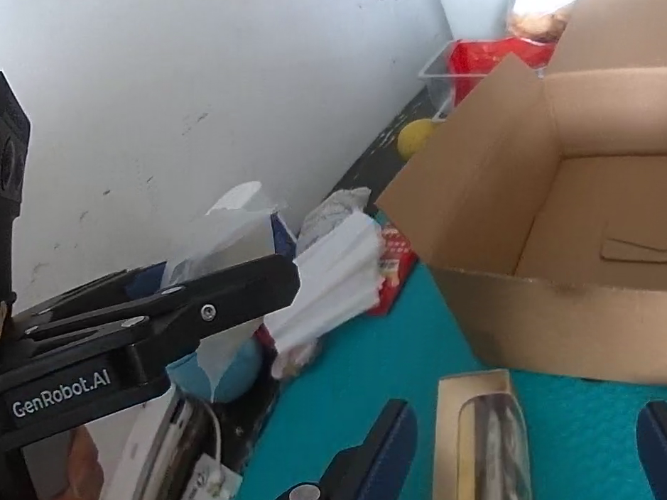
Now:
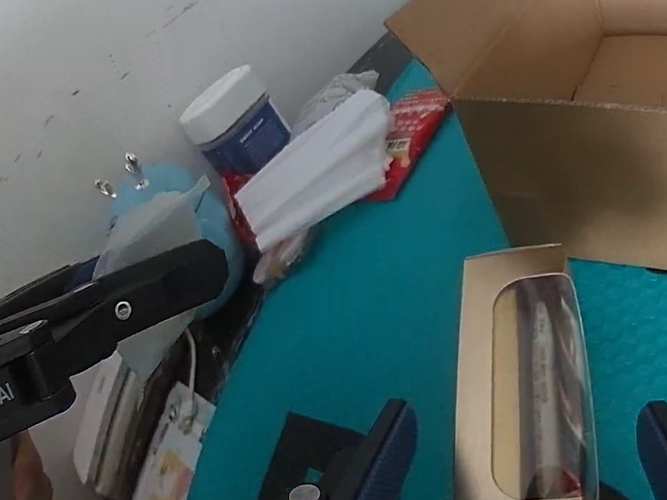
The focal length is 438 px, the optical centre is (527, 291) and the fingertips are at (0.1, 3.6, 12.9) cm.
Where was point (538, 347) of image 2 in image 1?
[489, 442]
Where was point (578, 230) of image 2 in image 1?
[526, 353]
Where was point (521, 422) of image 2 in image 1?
[476, 492]
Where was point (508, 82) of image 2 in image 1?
[472, 235]
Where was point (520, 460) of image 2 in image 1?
out of view
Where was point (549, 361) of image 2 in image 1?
[497, 452]
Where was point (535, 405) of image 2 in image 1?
[486, 481]
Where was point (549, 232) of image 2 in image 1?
[504, 353]
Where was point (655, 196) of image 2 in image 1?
[576, 333]
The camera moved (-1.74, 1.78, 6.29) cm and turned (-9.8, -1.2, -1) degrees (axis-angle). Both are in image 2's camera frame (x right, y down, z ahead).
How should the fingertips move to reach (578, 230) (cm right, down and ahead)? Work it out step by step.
Match in image 1: (526, 353)
Lens distortion: small
Without the rotation = (526, 353) rotated by (9.8, 1.2, 1) degrees = (535, 278)
Parallax in y = 278 − 230 = 48 px
Pixels from centre = 278 − 291 = -13 px
Depth = (focal length × move down − pixels from centre × move ahead) ÷ parallax = (438 × 1.78 − (-13) × 6.29) ÷ 48 = (779.64 − (-81.77)) ÷ 48 = 861.41 ÷ 48 = 17.9 cm
Right of the camera = (x − centre x) × depth ÷ focal length = (578 − 527) × 17.9 ÷ 438 = 2.1 cm
Down from the camera = (y − centre y) × depth ÷ focal length = (230 − 291) × 17.9 ÷ 438 = -2.5 cm
From the fingertips = (right, down, depth) − fingertips = (2.1, -2.5, 17.9) − (0.1, 3.6, 12.9) = (2.0, -6.1, 5.0) cm
If I closed now, would that point be between the fingertips? no
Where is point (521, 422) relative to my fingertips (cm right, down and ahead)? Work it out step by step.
Match in image 1: (476, 492)
Lens distortion: too large to triangulate
Estimated depth ≈ 11.6 cm
Right of the camera = (x − centre x) × depth ÷ focal length = (521 − 527) × 11.6 ÷ 438 = -0.2 cm
Down from the camera = (y − centre y) × depth ÷ focal length = (422 − 291) × 11.6 ÷ 438 = 3.5 cm
From the fingertips = (right, down, depth) − fingertips = (-0.2, 3.5, 11.6) − (0.1, 3.6, 12.9) = (-0.3, -0.1, -1.3) cm
If I closed now, would that point be between the fingertips? yes
